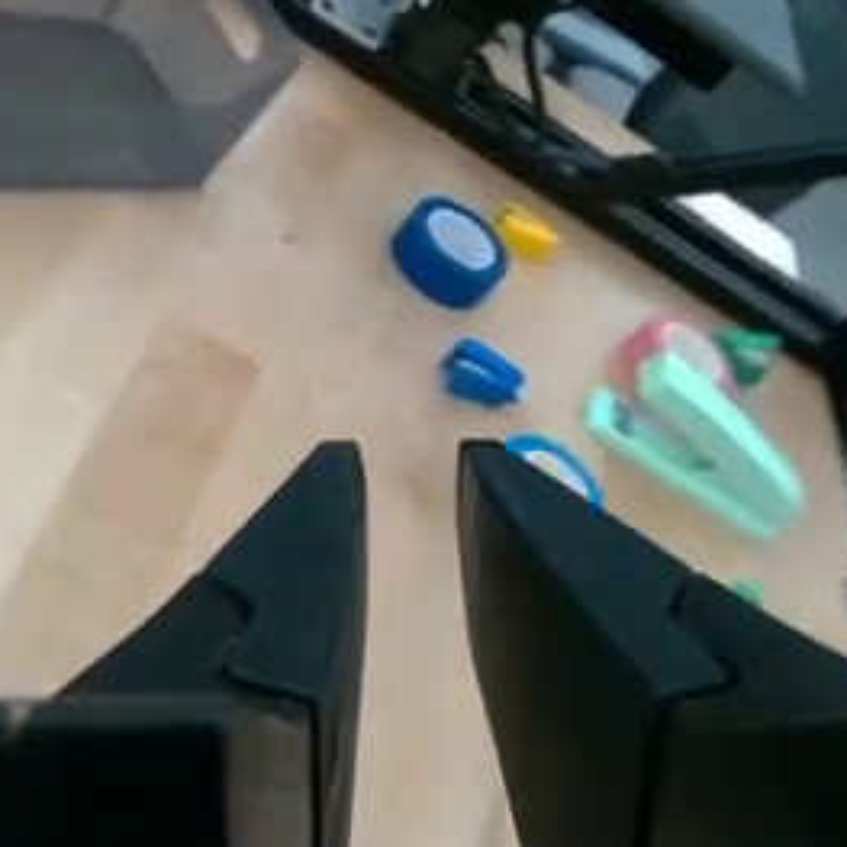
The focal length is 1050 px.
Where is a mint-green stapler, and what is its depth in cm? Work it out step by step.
Location: (681, 433)
Endpoints: (639, 399), (803, 508)
Size in pixels = √((803 - 639)² + (508 - 399)²) = 197 px
Real size ≈ 10.1 cm
Distance = focal length × real size / size in pixels = 1050 × 10.1 / 197 = 53.8 cm
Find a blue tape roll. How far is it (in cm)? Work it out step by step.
Location: (446, 239)
Endpoints: (409, 212), (488, 292)
Size in pixels = √((488 - 409)² + (292 - 212)²) = 112 px
Real size ≈ 6.0 cm
Distance = focal length × real size / size in pixels = 1050 × 6.0 / 112 = 56.2 cm
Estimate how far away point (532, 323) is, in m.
0.591
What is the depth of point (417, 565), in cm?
42.9
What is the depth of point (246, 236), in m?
0.513
